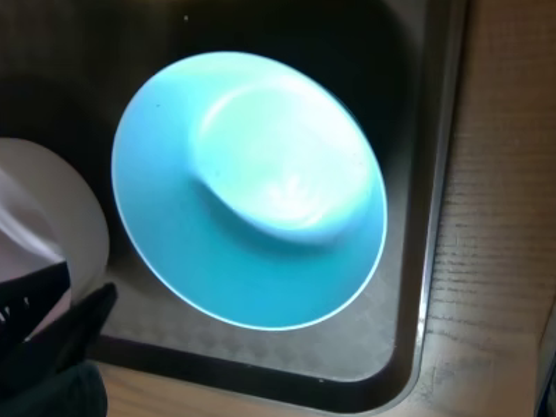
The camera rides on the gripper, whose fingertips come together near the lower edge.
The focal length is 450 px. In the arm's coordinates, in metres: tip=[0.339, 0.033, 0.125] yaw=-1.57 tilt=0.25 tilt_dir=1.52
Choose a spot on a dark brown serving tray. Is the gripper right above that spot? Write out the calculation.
Dark brown serving tray: pixel (78, 41)
Spot straight below the gripper: (376, 232)
Offset right in the image ~ -0.157 m
Offset up in the image ~ 0.068 m
Image right, in the arm's axes = (cos(yaw), sin(yaw)) = (cos(-1.57), sin(-1.57)) = (0.001, -1.000)
Image up, in the arm's axes = (-sin(yaw), cos(yaw)) = (1.000, 0.001)
Move = offset right * image right + offset up * image up = -0.157 * (0.001, -1.000) + 0.068 * (1.000, 0.001) = (0.068, 0.157) m
Goal = tip + move = (0.339, 0.033) + (0.068, 0.157) = (0.407, 0.190) m
Length of the move = sqrt(0.068**2 + 0.157**2) = 0.171 m
Lined up (within 0.02 m)? 0.171 >= 0.02, so no
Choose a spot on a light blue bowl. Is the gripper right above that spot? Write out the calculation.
Light blue bowl: pixel (271, 276)
Spot straight below the gripper: (376, 232)
Offset right in the image ~ -0.055 m
Offset up in the image ~ -0.041 m
Image right, in the arm's axes = (cos(yaw), sin(yaw)) = (cos(-1.57), sin(-1.57)) = (0.001, -1.000)
Image up, in the arm's axes = (-sin(yaw), cos(yaw)) = (1.000, 0.001)
Move = offset right * image right + offset up * image up = -0.055 * (0.001, -1.000) + (-0.041) * (1.000, 0.001) = (-0.041, 0.055) m
Goal = tip + move = (0.339, 0.033) + (-0.041, 0.055) = (0.298, 0.088) m
Length of the move = sqrt((-0.041)**2 + 0.055**2) = 0.069 m
Lined up (within 0.02 m)? 0.069 >= 0.02, so no
